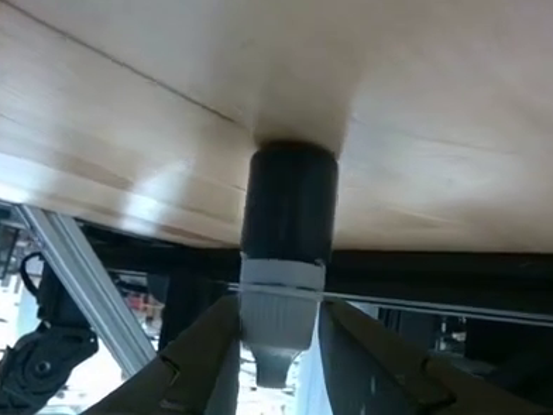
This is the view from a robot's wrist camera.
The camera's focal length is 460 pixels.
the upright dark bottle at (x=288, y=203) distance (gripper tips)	3.0 centimetres
